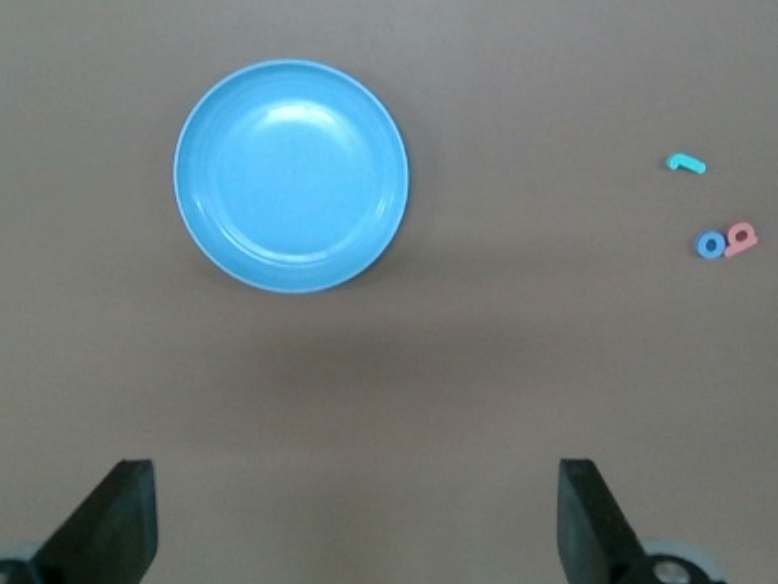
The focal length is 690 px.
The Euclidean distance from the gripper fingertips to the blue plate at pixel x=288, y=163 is forty-five centimetres.
